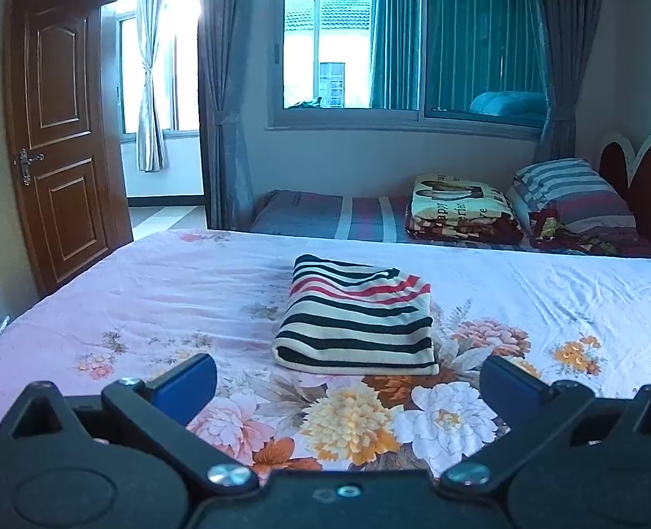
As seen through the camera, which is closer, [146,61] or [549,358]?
[549,358]

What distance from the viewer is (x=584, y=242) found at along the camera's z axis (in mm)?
1469

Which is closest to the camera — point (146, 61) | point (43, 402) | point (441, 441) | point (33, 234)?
point (43, 402)

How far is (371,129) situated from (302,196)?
52.2cm

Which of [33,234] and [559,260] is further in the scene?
[33,234]

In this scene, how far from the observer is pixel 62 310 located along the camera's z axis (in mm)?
641

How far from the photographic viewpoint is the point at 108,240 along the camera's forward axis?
2.35 metres

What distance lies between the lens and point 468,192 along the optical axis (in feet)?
5.81

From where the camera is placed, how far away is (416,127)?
2.08 m

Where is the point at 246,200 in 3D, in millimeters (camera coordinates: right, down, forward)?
(-435, -349, 2168)

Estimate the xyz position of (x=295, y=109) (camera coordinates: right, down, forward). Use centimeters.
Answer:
(-17.1, -85.2, 212.1)

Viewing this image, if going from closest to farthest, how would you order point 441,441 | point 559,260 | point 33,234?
point 441,441, point 559,260, point 33,234

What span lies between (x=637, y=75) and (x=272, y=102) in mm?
2041

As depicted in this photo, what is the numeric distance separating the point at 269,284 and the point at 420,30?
1.87 metres

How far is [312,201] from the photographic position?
2092mm

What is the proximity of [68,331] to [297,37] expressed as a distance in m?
2.07

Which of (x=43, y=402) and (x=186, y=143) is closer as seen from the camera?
(x=43, y=402)

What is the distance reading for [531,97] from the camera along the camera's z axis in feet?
6.63

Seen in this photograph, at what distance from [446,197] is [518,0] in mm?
1374

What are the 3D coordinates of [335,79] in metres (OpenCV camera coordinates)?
(0.045, -1.077, 2.186)

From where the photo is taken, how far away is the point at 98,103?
2096 mm

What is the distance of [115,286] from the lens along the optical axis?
72.2 cm

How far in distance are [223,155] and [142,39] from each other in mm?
2270
